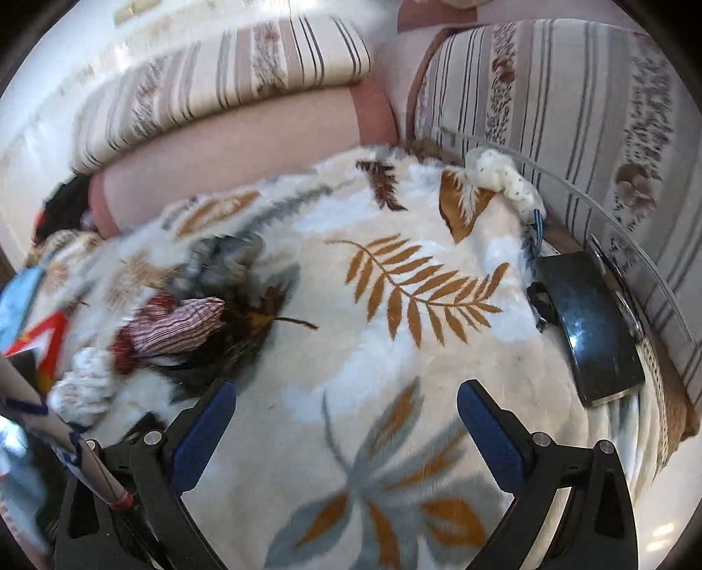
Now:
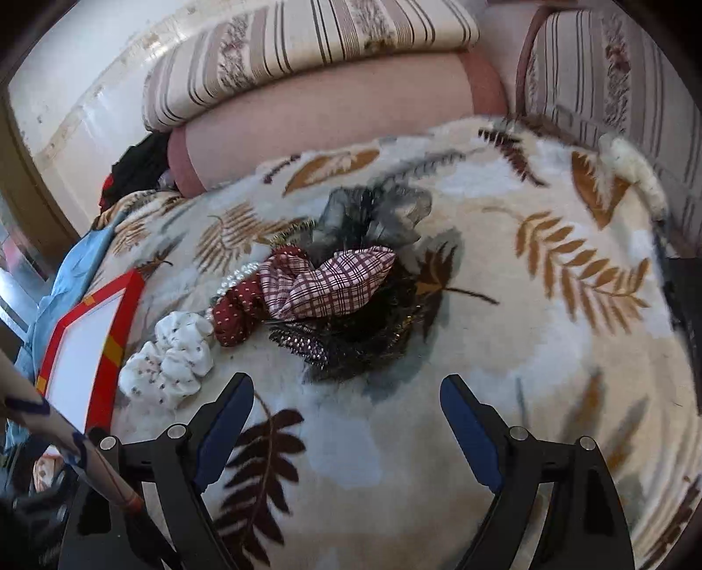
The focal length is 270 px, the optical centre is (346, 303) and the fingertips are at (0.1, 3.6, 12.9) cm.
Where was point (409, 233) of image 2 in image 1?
[241, 276]
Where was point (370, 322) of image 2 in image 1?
[217, 352]
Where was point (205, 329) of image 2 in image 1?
[109, 361]
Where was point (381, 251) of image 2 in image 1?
[212, 301]
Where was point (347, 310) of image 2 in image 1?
[191, 347]
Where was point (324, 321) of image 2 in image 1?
[178, 355]
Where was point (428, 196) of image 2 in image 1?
[259, 243]
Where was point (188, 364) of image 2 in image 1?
[98, 389]
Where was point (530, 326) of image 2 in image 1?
[342, 347]
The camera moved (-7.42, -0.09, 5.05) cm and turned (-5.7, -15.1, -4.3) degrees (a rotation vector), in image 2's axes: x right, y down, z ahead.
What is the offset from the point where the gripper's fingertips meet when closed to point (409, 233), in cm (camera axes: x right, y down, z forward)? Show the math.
Match in image 1: (241, 276)
Lens distortion: too large to triangulate
Estimated depth ~ 16.9 cm
Right of the camera ~ 4.1 cm
Down from the camera ~ -4.6 cm
From the fingertips = (right, down, depth) - fingertips = (4.1, -4.6, 16.9) - (0.1, 3.6, 12.9) = (4.0, -8.2, 4.0) cm
If I closed now, would that point be between the fingertips? no
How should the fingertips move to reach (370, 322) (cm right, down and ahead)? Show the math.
Match in image 1: (217, 352)
Lens distortion: too large to triangulate
Estimated depth ~ 15.7 cm
Right of the camera = (x - centre x) * depth / focal length = (370 - 346) * 15.7 / 270 = 1.4 cm
Down from the camera = (y - centre y) * depth / focal length = (322 - 303) * 15.7 / 270 = 1.1 cm
From the fingertips = (right, down, depth) - fingertips = (1.4, 1.1, 15.7) - (0.1, 3.6, 12.9) = (1.3, -2.5, 2.8) cm
If I closed now, would that point be between the fingertips? no
